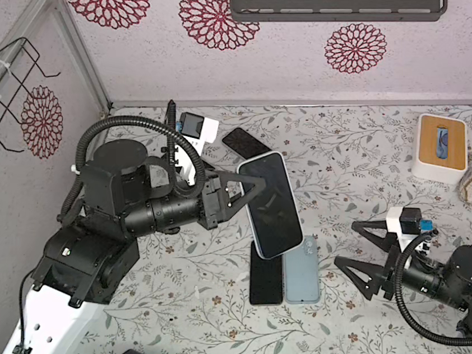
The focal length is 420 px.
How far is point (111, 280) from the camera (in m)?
0.443
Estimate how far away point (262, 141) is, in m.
1.140
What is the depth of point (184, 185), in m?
0.529
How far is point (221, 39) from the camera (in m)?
1.110
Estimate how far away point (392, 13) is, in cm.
95.6
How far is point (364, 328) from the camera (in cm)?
84.0
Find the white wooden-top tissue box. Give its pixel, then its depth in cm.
(442, 141), 110.5 cm
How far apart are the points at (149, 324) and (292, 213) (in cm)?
44.8
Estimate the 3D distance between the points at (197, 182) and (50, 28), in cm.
75.3
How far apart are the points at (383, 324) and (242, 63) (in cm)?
74.8
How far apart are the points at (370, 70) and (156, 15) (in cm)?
60.1
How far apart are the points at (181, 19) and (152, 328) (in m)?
0.722
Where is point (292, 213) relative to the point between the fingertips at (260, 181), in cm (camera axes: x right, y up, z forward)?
4.5, -5.0, 2.9
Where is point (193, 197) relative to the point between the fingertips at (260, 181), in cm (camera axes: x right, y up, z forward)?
-8.1, -1.4, -6.8
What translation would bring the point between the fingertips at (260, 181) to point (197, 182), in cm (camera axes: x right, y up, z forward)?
-7.3, 0.5, -8.1
